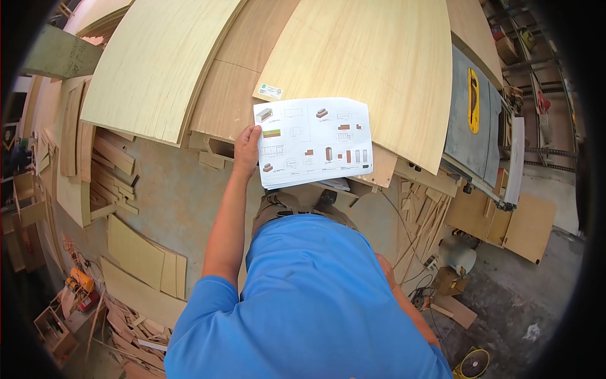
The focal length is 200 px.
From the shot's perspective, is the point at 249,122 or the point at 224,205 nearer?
the point at 224,205

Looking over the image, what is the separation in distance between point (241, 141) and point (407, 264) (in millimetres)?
1869

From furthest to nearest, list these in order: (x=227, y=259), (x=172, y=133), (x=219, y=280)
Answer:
(x=172, y=133) > (x=227, y=259) > (x=219, y=280)

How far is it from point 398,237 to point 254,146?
61.90 inches

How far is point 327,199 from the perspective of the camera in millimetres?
1344

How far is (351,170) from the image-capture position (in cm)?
51.4

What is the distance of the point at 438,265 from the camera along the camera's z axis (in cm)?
157.7

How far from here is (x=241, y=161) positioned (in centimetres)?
43.6

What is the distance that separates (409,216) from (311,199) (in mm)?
917

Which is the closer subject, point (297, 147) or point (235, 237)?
point (235, 237)

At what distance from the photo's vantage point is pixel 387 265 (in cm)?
44.7

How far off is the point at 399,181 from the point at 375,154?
3.561 ft

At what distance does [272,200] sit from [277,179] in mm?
150

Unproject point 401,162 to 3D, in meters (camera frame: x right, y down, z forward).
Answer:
(0.515, -0.118, 0.830)

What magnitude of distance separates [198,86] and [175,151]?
104.9cm

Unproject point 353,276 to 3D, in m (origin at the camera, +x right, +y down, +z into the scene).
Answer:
(0.095, 0.145, 0.281)

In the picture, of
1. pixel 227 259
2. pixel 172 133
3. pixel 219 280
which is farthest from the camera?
pixel 172 133

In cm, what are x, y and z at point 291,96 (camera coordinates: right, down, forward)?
(-0.7, -23.3, 46.3)

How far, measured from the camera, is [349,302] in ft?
0.764

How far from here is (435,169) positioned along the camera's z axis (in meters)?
0.513

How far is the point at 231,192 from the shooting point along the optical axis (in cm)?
43.0

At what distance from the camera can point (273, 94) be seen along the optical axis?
1.503 ft
